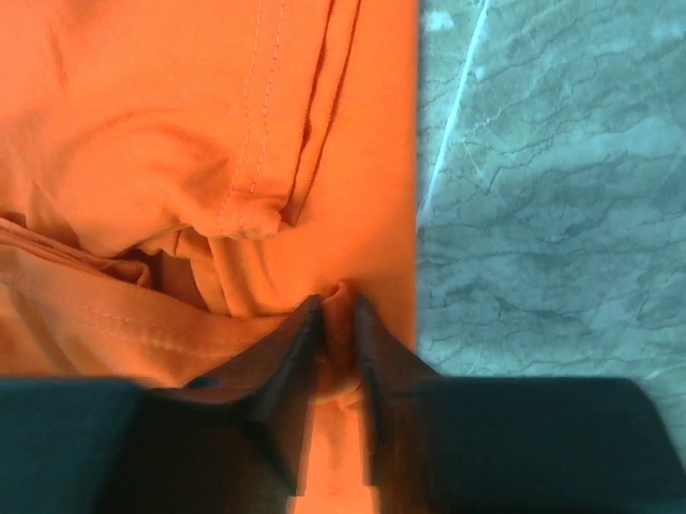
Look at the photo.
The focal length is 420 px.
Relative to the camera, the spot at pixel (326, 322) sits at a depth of 145mm.
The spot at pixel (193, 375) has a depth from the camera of 143mm.
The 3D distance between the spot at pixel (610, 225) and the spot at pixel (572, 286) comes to 23mm.
